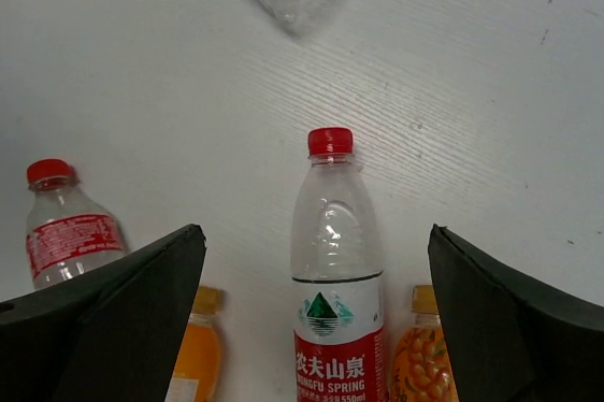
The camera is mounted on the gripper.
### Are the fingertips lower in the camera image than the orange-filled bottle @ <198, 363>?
no

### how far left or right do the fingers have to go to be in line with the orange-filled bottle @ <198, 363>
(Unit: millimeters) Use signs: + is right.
-87

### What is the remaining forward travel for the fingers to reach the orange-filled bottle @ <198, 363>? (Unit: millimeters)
6

